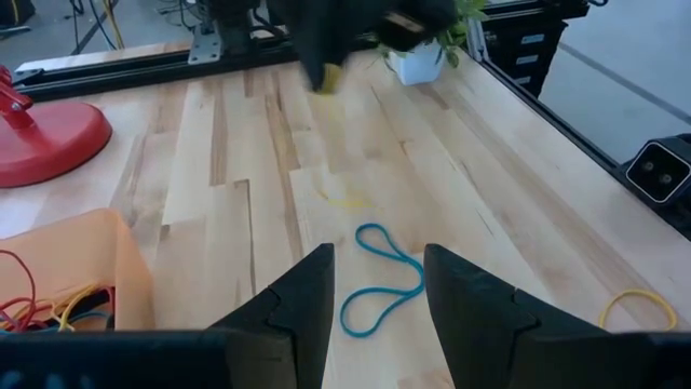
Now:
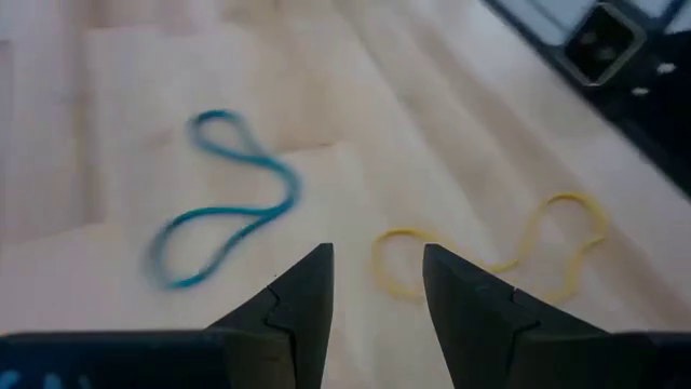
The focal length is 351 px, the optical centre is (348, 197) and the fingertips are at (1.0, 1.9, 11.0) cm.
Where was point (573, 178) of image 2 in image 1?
[644, 278]
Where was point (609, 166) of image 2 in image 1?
[679, 269]
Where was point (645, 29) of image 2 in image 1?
out of view
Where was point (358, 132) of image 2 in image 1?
[467, 238]
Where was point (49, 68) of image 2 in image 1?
[270, 196]
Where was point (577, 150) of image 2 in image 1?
[647, 256]
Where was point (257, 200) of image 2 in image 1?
[402, 284]
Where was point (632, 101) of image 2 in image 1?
out of view
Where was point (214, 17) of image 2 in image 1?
[362, 156]
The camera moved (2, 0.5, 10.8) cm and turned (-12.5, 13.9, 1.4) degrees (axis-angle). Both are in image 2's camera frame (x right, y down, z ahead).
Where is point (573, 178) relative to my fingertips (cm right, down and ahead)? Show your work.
Match in image 1: (644, 278)
Lens distortion: small
Corrected for the turn = (644, 278) rotated by (12.5, -13.9, -1.4) degrees = (517, 189)
Shift in x = 517 − 573 = -56 px
Pixels from centre = 517 − 348 = 169 px
Depth = (focal length × move right − pixels from centre × move ahead) / shift = (351 × 2 − 169 × 10.8) / (-56) = (702 − 1825.2) / (-56) = -1123.2 / (-56) = 20.1 cm
Right of the camera ≈ 13.0 cm
Down from the camera ≈ -1.1 cm
Offset = (right, down, depth) − fingertips = (13.0, -1.1, 20.1) − (1.0, 1.9, 11.0) = (12.0, -3.0, 9.1) cm
Between the fingers? no
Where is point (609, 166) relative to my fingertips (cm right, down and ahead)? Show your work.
Match in image 1: (679, 269)
Lens distortion: small
Corrected for the turn = (679, 269) rotated by (12.5, -13.9, -1.4) degrees = (543, 180)
Shift in x = 543 − 609 = -66 px
Pixels from centre = 543 − 348 = 195 px
Depth = (focal length × move right − pixels from centre × move ahead) / shift = (351 × 2 − 195 × 10.8) / (-66) = (702 − 2106) / (-66) = -1404 / (-66) = 21.3 cm
Right of the camera ≈ 16.0 cm
Down from the camera ≈ -1.9 cm
Offset = (right, down, depth) − fingertips = (16.0, -1.9, 21.3) − (1.0, 1.9, 11.0) = (15.0, -3.8, 10.3) cm
Between the fingers? no
